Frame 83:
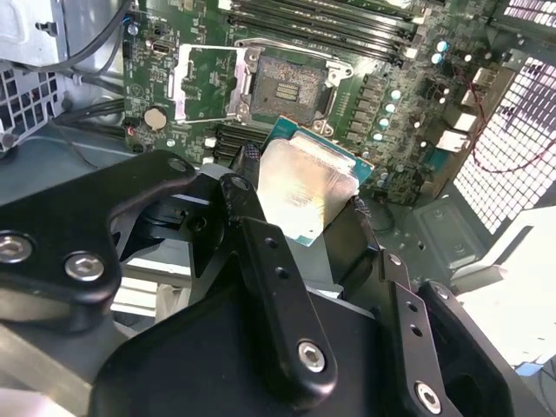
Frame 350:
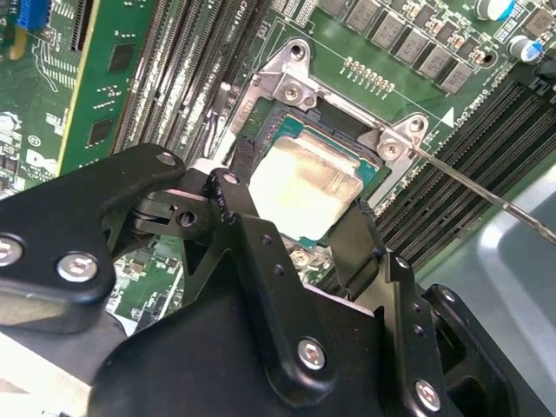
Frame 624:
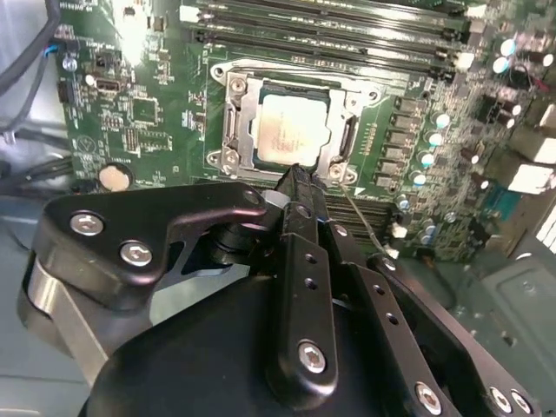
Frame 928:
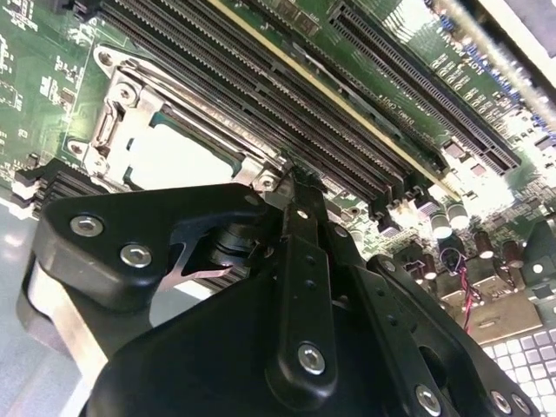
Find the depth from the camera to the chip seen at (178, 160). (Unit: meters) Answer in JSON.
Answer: {"answer_m": 0.154}
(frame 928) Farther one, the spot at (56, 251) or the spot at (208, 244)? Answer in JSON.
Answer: {"answer": "spot at (208, 244)"}
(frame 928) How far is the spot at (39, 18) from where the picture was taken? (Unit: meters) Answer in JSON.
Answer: {"answer_m": 0.127}
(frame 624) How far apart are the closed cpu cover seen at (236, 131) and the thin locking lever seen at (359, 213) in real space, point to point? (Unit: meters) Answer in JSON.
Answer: {"answer_m": 0.104}
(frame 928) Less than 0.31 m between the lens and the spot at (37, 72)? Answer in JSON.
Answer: {"answer": true}
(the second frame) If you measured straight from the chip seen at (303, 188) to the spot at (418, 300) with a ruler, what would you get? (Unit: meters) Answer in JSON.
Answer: {"answer_m": 0.067}
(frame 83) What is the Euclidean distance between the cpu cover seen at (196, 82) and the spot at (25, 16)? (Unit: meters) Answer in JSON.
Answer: {"answer_m": 0.127}
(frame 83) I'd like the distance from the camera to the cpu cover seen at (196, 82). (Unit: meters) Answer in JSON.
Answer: {"answer_m": 0.302}
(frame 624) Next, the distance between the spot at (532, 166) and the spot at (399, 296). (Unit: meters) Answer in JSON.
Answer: {"answer_m": 0.158}
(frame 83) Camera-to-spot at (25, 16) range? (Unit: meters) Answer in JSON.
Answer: {"answer_m": 0.202}
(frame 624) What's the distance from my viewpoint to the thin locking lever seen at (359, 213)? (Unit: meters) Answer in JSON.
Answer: {"answer_m": 0.246}
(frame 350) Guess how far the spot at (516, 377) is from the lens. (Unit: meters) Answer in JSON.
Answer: {"answer_m": 0.089}
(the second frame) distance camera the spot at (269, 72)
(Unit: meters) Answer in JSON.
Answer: {"answer_m": 0.128}
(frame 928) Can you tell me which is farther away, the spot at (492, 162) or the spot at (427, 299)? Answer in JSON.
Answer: {"answer": "spot at (492, 162)"}
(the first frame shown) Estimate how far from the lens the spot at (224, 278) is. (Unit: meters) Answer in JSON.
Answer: {"answer_m": 0.090}
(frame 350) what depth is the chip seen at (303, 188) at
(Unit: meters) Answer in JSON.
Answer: {"answer_m": 0.149}
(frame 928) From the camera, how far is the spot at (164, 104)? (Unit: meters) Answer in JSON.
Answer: {"answer_m": 0.138}
